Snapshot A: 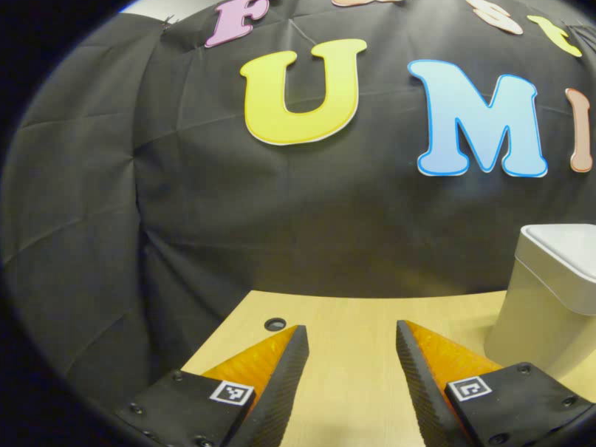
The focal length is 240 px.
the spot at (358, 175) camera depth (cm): 51.0
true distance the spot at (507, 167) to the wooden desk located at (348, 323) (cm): 58.7
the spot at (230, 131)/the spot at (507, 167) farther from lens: spot at (230, 131)
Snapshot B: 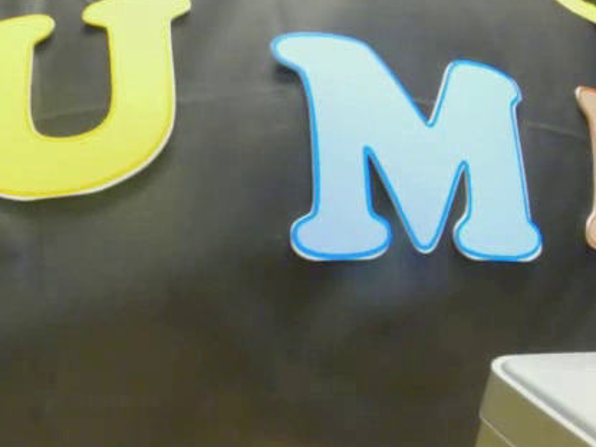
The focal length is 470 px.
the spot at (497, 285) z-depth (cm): 59.8
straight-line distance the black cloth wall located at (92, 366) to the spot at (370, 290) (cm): 35.9
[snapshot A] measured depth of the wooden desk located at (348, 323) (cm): 53.4
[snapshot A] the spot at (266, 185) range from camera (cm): 58.5
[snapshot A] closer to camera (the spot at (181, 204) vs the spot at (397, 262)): spot at (397, 262)
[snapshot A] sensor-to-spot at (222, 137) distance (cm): 59.0
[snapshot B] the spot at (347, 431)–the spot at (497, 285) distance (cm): 30.6
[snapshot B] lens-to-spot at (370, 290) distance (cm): 55.5
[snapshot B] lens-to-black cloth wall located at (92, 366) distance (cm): 49.2
